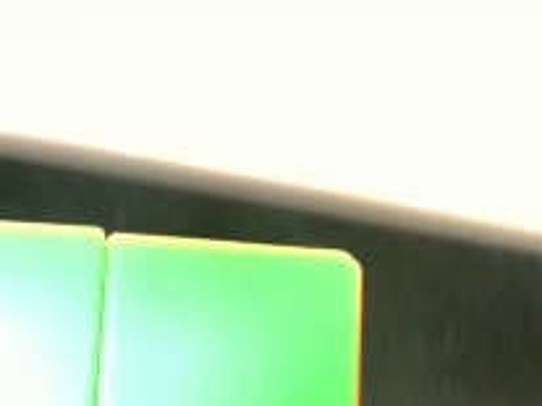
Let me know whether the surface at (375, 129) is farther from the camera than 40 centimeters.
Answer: Nope
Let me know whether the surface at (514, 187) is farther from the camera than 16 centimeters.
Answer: Yep
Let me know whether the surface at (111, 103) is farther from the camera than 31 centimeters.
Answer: Nope
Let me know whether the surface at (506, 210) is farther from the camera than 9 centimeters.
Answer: Yep
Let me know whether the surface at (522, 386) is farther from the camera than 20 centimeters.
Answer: Yep
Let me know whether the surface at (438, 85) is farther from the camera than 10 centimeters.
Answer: Yep
